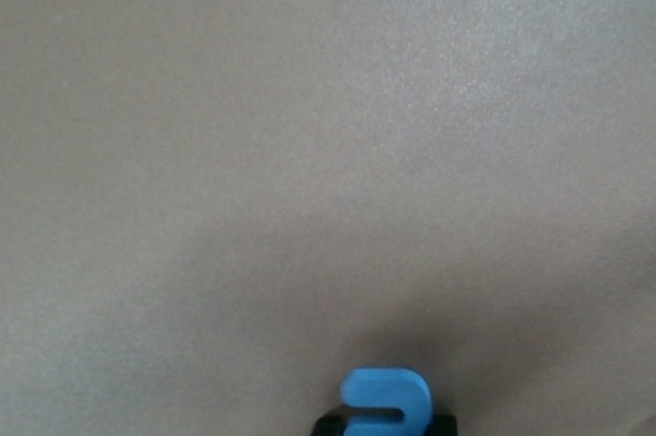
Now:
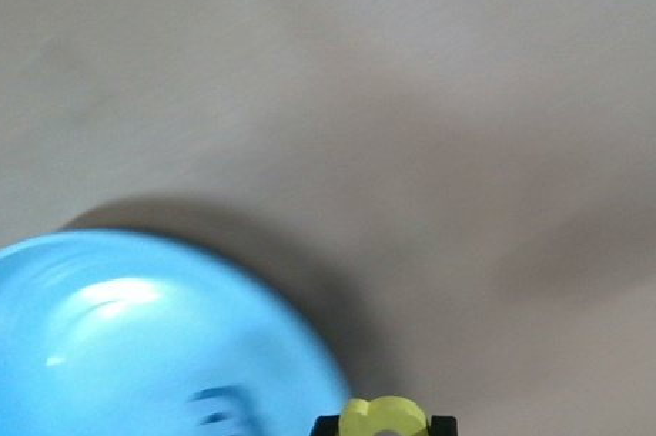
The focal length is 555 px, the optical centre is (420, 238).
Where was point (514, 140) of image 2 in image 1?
out of view
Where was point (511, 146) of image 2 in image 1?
out of view
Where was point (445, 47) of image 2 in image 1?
out of view
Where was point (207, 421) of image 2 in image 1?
out of view
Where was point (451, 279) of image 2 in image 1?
out of view
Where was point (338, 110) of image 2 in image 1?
out of view
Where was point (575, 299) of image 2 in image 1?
out of view
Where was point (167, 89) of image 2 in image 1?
out of view
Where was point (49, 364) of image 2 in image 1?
out of view
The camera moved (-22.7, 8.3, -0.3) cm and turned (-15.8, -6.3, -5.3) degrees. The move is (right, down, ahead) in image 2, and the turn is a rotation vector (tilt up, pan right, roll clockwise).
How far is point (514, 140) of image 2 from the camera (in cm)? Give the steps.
Same point in image 1: out of view, so can't triangulate
Depth by eye ≈ 20.6 cm
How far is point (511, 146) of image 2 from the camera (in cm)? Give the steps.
Same point in image 1: out of view, so can't triangulate
Depth by eye ≈ 20.7 cm
